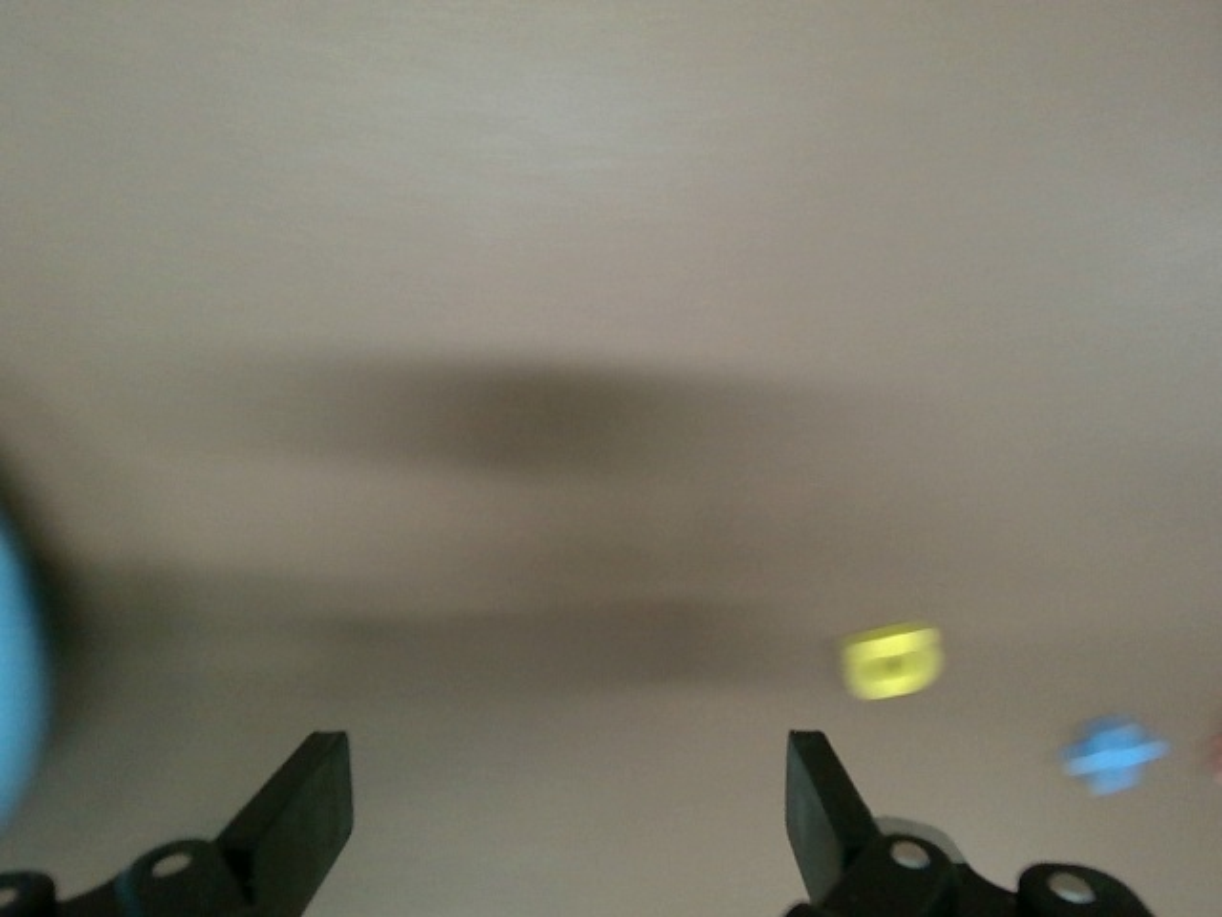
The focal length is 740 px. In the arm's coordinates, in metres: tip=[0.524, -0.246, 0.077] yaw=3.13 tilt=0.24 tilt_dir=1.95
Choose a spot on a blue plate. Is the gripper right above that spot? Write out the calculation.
Blue plate: pixel (23, 648)
Going straight down, the gripper lands at: (561, 579)
Error right in the image ≈ -0.151 m
Error up in the image ≈ 0.001 m
Image right, in the arm's axes = (cos(yaw), sin(yaw)) = (cos(3.13), sin(3.13)) = (-1.000, 0.012)
Image up, in the arm's axes = (-sin(yaw), cos(yaw)) = (-0.012, -1.000)
Move = error right × image right + error up × image up = -0.151 × (-1.000, 0.012) + 0.001 × (-0.012, -1.000) = (0.151, -0.003) m
New position = tip + move = (0.524, -0.246) + (0.151, -0.003) = (0.675, -0.249) m
Distance to move = √(0.151² + (-0.003)²) = 0.151 m
Lined up (within 0.02 m)? 0.151 ≥ 0.02, so no
